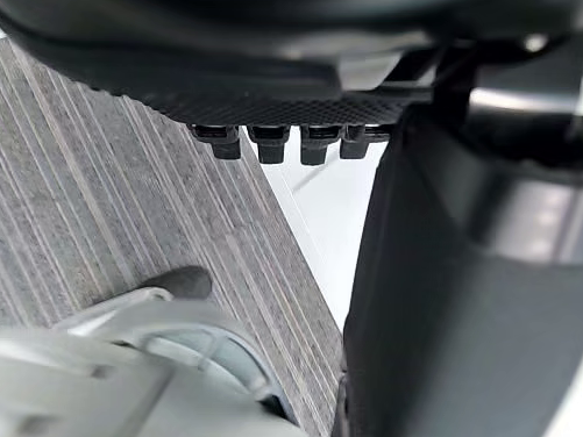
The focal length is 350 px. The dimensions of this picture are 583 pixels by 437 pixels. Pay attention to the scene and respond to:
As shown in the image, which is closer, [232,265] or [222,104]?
[222,104]

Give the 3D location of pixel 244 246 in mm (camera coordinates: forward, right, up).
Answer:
(604, -81, -49)

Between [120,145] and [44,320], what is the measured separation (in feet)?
0.949

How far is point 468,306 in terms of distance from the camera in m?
0.043

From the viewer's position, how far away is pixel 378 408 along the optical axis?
0.188ft

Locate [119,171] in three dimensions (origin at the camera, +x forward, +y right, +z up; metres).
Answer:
(0.559, -0.279, 0.077)

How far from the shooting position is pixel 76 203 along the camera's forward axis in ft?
1.769

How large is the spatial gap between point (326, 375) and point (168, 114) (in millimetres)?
635

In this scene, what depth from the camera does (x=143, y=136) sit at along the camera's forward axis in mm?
573

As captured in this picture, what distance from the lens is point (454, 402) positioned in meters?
0.050

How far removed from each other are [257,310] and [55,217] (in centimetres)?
35.2

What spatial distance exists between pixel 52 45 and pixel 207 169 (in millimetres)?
561

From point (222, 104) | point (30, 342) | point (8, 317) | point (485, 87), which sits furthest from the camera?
point (8, 317)

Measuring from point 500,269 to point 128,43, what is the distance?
0.185 feet

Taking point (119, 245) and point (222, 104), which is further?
point (119, 245)

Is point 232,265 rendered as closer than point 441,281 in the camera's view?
No

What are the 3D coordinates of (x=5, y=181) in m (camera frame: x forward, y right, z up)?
(0.516, -0.430, 0.055)

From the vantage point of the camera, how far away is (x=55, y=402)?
88 millimetres

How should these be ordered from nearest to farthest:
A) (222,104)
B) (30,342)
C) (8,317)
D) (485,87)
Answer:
(485,87) < (222,104) < (30,342) < (8,317)

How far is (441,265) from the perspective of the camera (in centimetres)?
4.4

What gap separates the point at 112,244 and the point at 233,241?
7.50 inches

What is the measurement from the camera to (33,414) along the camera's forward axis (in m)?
0.088

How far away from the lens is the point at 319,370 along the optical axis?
622 millimetres
